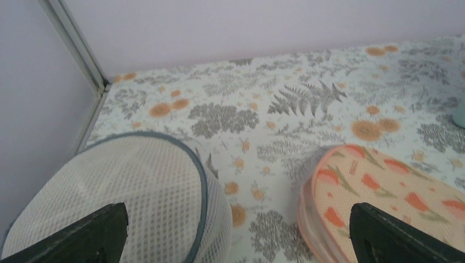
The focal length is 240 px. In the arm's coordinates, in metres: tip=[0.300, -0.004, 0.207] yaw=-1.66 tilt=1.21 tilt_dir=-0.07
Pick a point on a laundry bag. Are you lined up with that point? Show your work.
Laundry bag: at (139, 170)
Spot straight below the gripper: below the picture
Gap right in the picture ≈ -0.080 m
Gap up in the picture ≈ 0.067 m
Picture right, in the arm's axes = (cos(yaw), sin(yaw)) = (cos(-1.66), sin(-1.66)) = (-0.089, -0.996)
Picture up, in the arm's axes = (-sin(yaw), cos(yaw)) = (0.996, -0.089)
Move = gap right × picture right + gap up × picture up = -0.080 × (-0.089, -0.996) + 0.067 × (0.996, -0.089) = (0.074, 0.074) m
New position = tip + move = (0.300, -0.004) + (0.074, 0.074) = (0.374, 0.070) m
Distance to move = √(0.074² + 0.074²) = 0.105 m
Lined up (within 0.02 m)? 0.105 ≥ 0.02, so no
